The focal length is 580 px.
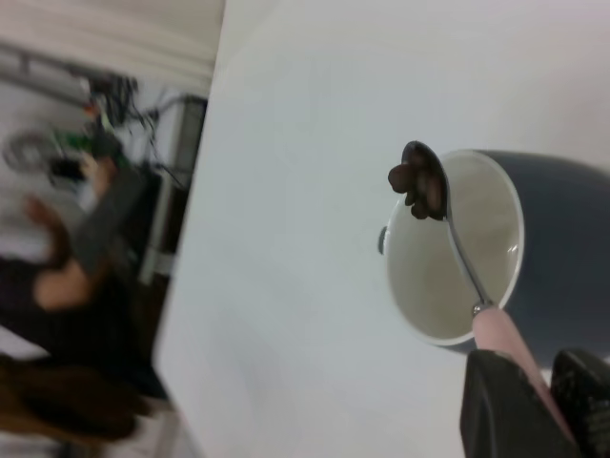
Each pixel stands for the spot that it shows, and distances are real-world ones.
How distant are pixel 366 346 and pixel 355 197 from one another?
0.382 feet

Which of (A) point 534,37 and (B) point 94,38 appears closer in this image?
(A) point 534,37

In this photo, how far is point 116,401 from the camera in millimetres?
1478

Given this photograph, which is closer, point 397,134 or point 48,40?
point 397,134

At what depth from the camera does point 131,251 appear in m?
1.296

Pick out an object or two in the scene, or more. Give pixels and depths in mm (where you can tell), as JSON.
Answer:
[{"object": "cup", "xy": [568, 224], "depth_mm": 212}, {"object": "beans", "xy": [417, 181]}]

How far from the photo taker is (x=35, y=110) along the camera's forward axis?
2.543 metres

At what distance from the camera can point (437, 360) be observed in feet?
1.159

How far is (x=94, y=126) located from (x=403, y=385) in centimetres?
199.4

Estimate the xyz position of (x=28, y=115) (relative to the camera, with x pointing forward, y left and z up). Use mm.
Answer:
(2544, 1181, 514)

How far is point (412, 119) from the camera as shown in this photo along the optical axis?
0.405 m

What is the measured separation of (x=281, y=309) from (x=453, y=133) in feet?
0.798

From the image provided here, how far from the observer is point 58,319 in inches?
58.17

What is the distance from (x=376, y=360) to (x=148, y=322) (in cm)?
102.3

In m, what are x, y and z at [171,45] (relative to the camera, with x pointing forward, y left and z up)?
(0.783, 0.173, 0.254)

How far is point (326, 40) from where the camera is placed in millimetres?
529

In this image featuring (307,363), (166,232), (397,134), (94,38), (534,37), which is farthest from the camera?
(166,232)

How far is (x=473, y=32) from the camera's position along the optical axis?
36.3cm
